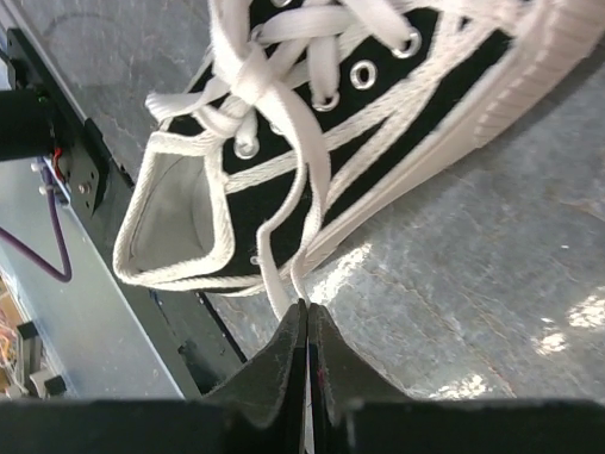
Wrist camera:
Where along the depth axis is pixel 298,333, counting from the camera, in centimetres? 11.6cm
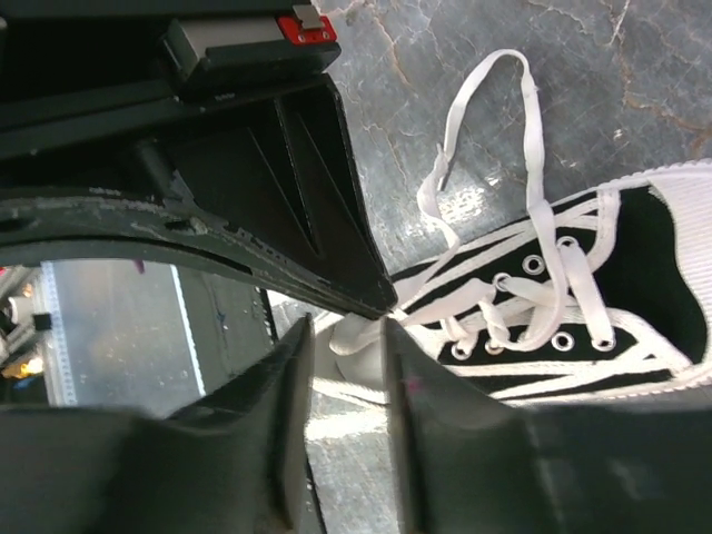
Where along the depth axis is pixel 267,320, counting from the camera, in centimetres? 38.0cm
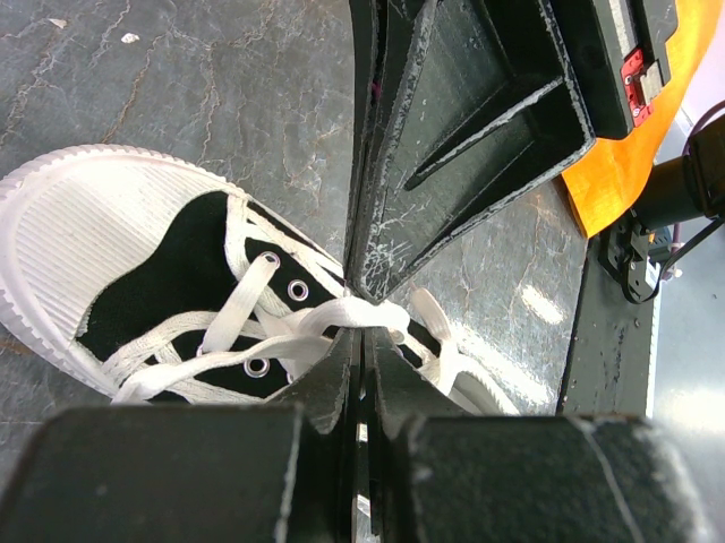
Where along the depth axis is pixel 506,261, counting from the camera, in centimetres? 33.2cm
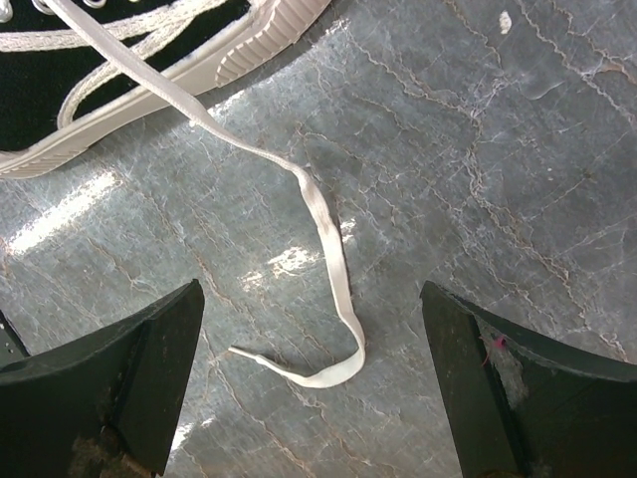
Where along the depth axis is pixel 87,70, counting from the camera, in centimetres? 14.9cm
